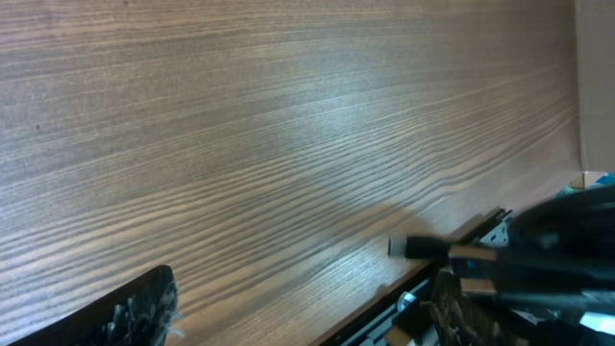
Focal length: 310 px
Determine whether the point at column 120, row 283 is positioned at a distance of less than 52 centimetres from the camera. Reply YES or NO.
YES
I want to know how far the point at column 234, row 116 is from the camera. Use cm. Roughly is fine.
Around 29 centimetres.
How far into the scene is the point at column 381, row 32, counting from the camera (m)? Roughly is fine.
Somewhere near 0.39 metres.
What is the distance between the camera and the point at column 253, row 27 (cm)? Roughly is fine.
I'd say 30 centimetres.
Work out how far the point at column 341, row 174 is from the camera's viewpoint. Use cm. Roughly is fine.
Roughly 37 centimetres from the viewpoint.
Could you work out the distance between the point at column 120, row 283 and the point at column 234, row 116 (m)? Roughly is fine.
It's about 0.17 metres.
